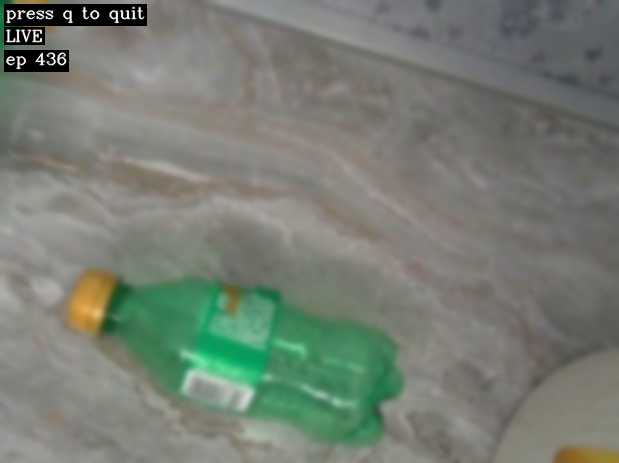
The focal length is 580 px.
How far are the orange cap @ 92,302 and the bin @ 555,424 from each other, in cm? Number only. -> 23.9
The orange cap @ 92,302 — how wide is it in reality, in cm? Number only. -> 1.7
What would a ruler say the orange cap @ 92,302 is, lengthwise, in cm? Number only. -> 2.9
